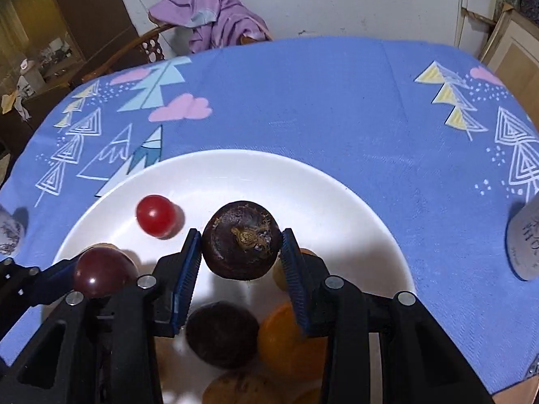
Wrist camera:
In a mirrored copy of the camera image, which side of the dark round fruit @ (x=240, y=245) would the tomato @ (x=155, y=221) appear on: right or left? right
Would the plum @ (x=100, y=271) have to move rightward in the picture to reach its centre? yes
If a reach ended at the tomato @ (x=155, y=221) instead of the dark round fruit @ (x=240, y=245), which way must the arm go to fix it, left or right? right
